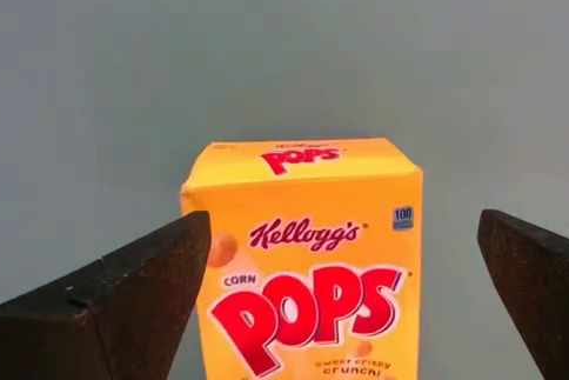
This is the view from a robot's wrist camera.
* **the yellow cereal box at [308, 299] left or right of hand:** Left.
